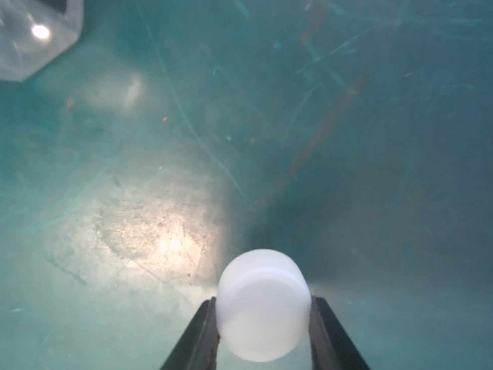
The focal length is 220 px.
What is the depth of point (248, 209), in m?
0.13
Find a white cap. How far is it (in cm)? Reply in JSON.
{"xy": [262, 302], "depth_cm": 8.6}
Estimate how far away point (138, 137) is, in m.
0.12
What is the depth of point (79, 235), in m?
0.13
